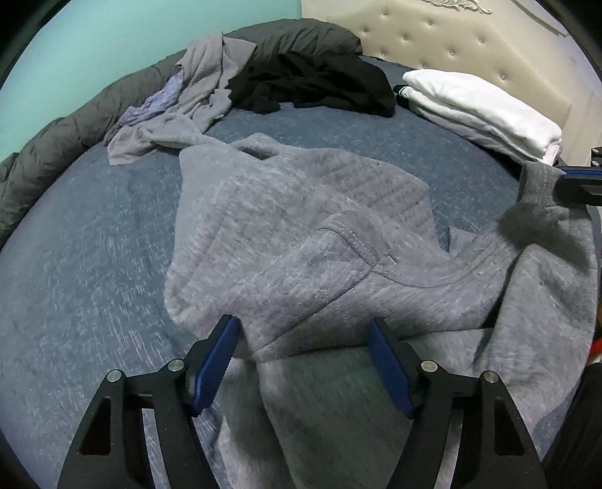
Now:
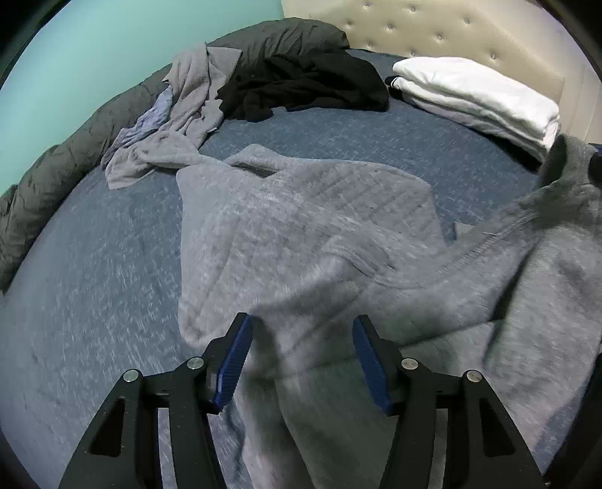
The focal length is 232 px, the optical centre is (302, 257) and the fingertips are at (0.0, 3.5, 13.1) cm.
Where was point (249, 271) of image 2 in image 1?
[241, 241]
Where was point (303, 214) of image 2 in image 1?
[304, 187]
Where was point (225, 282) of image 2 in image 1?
[215, 252]
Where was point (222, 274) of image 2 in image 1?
[213, 243]
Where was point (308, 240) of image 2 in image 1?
[306, 214]
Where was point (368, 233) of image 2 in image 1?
[367, 215]
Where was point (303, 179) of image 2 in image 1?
[307, 159]
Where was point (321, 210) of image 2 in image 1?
[322, 186]
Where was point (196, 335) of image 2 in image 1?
[180, 306]
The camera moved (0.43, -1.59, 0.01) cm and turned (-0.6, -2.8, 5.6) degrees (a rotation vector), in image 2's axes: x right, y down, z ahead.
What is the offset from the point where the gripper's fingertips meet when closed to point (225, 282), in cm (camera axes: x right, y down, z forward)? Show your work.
Match in image 1: (215, 252)
Lens distortion: small
Without the rotation = (215, 252) rotated by (0.6, 2.8, -5.6) degrees = (227, 258)
Parallax in y = 258 − 282 = -24 px
Pixels from centre = 258 − 257 = 1 px
Depth = (focal length × move down − pixels from centre × move ahead) ÷ parallax = (232 × (-1.59) − 1 × 0.01) ÷ (-24) = (-368.88 − 0.01) ÷ (-24) = -368.89 ÷ (-24) = 15.4 cm
Right of the camera ≈ -5.3 cm
Down from the camera ≈ 1.8 cm
Offset = (right, down, depth) − fingertips = (-5.3, 1.8, 15.4) − (0.0, 3.5, 13.1) = (-5.3, -1.7, 2.3) cm
If I closed now, would that point be between the fingertips? no
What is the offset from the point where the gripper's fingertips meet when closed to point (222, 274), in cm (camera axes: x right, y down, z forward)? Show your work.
Match in image 1: (213, 243)
Lens distortion: small
Without the rotation = (213, 243) rotated by (0.6, 2.8, -5.6) degrees = (225, 249)
Parallax in y = 249 − 274 = -25 px
Pixels from centre = 249 − 257 = -8 px
Depth = (focal length × move down − pixels from centre × move ahead) ÷ parallax = (232 × (-1.59) − (-8) × 0.01) ÷ (-25) = (-368.88 − (-0.08)) ÷ (-25) = -368.8 ÷ (-25) = 14.8 cm
Right of the camera ≈ -5.3 cm
Down from the camera ≈ 1.1 cm
Offset = (right, down, depth) − fingertips = (-5.3, 1.1, 14.8) − (0.0, 3.5, 13.1) = (-5.3, -2.4, 1.7) cm
If I closed now, would that point be between the fingertips? no
